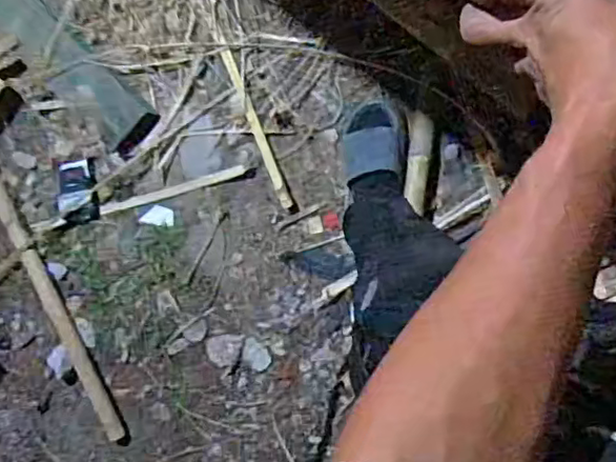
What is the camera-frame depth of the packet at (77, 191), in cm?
133.5
